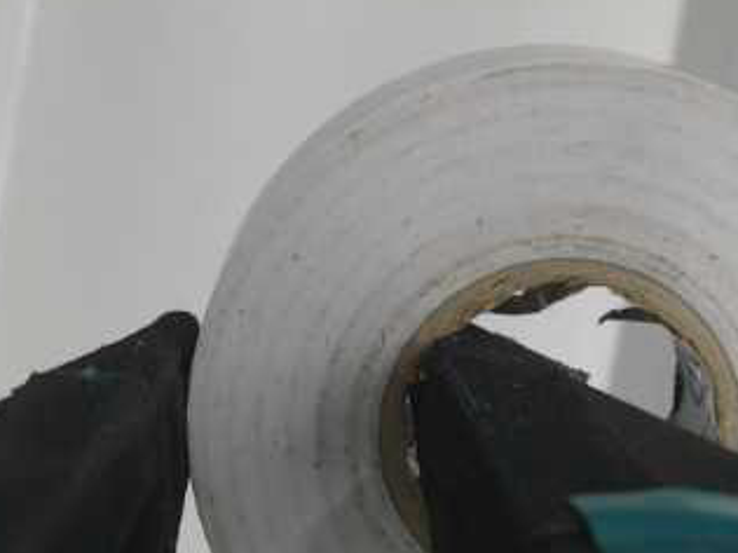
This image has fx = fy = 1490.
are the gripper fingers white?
No, they're black.
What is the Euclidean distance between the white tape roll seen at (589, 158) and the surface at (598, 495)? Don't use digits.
Four centimetres
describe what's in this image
A close-up of a whitish-grey tape roll with one dark gripper finger through its core and the other against its outer edge, over a pale surface.
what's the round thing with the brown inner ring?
It's a roll of tape, seen from the side.
